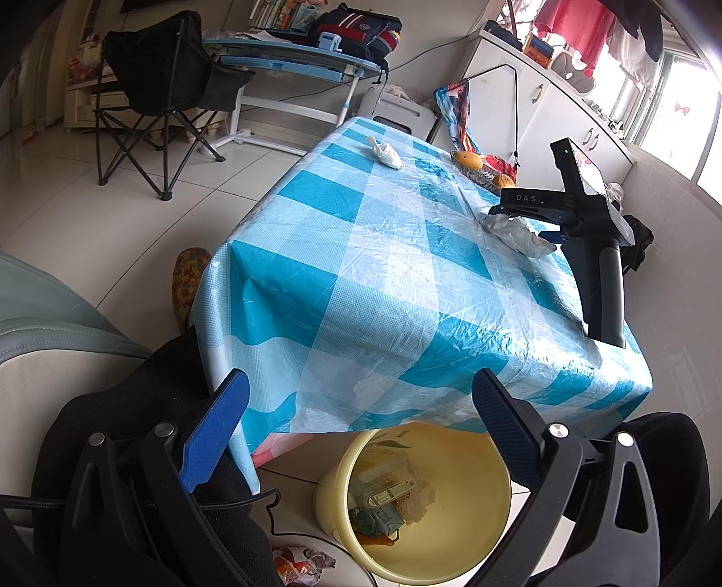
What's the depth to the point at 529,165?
Approximately 1.136 meters.
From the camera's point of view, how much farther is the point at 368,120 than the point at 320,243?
Approximately 0.317 meters.
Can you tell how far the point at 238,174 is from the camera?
Approximately 1.022 meters.
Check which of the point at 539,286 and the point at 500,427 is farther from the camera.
The point at 539,286.
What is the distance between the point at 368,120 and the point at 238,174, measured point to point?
Approximately 0.789 meters.
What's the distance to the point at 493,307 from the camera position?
Approximately 0.163 meters.
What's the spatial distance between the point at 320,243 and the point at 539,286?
Approximately 0.207 meters.
